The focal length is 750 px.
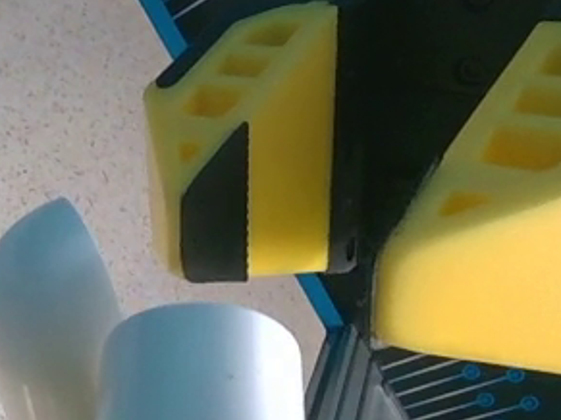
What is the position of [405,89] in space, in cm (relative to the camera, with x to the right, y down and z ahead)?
(2.8, -2.7, 17.5)

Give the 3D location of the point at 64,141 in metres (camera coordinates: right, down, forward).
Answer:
(-0.140, -0.044, 0.477)

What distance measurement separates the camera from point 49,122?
470mm

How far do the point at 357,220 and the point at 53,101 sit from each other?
1.164ft

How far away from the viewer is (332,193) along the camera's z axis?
0.540 ft

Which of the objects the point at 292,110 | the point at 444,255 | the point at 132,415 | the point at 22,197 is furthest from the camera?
the point at 22,197

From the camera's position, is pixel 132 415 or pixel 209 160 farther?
pixel 209 160

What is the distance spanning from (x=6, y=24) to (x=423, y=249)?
1.444 feet

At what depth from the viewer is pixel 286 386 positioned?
0.073 metres

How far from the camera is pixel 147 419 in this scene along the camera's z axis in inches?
2.57

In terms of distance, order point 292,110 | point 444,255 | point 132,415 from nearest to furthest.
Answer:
point 132,415 → point 444,255 → point 292,110

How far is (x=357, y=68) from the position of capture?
0.166 meters

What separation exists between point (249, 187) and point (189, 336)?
63 millimetres

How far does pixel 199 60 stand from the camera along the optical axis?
5.78 inches

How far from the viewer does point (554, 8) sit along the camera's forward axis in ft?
0.458

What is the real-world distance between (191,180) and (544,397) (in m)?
0.751

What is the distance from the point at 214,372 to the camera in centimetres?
6.8

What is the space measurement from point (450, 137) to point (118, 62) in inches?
17.76

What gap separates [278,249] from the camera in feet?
0.480

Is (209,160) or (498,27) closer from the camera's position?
(209,160)

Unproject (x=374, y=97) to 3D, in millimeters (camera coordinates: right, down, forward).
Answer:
(21, -25, 177)

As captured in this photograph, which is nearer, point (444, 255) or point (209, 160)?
point (444, 255)

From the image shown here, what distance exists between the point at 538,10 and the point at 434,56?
2.3 cm
